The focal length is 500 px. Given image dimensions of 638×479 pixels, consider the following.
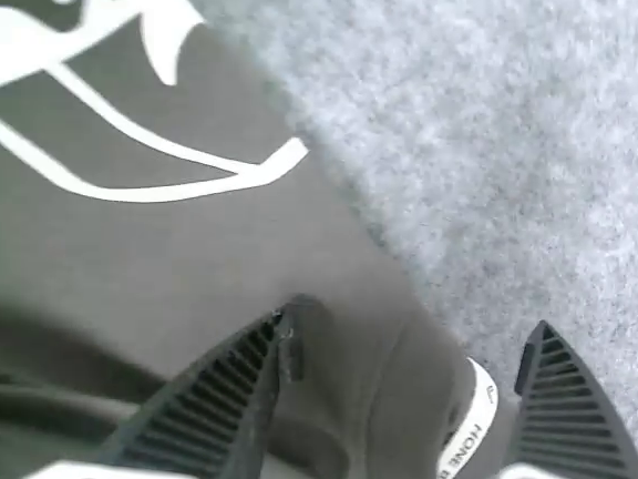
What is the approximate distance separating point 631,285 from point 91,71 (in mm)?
182

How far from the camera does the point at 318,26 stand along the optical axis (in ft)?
0.476

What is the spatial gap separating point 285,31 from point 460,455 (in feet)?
0.421

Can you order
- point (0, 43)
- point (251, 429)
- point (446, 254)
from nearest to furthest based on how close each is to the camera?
1. point (251, 429)
2. point (0, 43)
3. point (446, 254)

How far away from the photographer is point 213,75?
134mm

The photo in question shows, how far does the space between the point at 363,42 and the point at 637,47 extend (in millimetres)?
99

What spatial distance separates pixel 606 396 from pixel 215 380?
7.9 cm

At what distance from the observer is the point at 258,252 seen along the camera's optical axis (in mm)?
137

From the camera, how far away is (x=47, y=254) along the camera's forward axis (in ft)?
0.422

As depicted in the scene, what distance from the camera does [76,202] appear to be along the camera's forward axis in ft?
0.423

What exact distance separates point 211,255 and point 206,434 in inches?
2.09

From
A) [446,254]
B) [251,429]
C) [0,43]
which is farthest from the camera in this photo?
[446,254]

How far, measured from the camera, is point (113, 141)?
130 mm

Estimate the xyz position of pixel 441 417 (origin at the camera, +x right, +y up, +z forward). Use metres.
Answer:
(0.033, -0.048, 0.134)

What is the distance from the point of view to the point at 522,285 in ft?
0.536

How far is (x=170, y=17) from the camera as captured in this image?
0.133m

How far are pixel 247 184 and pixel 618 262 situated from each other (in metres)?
0.130

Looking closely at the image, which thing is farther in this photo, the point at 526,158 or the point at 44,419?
the point at 526,158

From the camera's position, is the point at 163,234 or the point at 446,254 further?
the point at 446,254

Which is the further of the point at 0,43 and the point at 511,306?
the point at 511,306

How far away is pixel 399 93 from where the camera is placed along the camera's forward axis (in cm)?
15.1

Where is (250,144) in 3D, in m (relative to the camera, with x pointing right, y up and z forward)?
(-0.018, 0.026, 0.136)

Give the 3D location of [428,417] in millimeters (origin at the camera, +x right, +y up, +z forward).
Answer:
(30, -48, 135)
